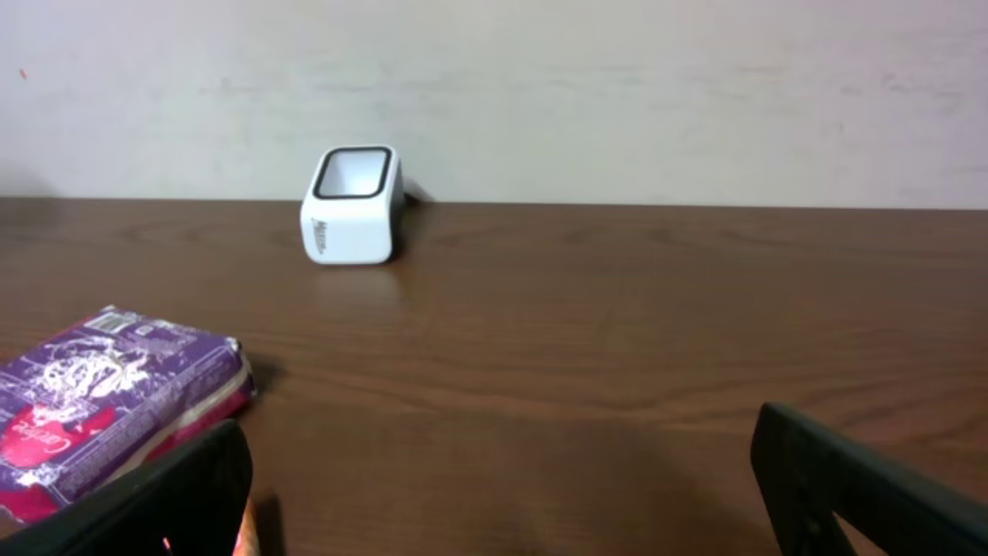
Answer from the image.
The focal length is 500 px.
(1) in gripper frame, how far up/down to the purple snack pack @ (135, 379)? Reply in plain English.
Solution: The up/down move of the end effector in its own frame that lines it up with the purple snack pack @ (135, 379) is 9.8 centimetres down.
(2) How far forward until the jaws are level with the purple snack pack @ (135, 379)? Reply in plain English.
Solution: Along the tool axis, the purple snack pack @ (135, 379) sits beyond the tool tip by 15.7 centimetres.
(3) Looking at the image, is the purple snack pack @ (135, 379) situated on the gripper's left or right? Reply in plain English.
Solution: In this image, the purple snack pack @ (135, 379) sits on the gripper's left.
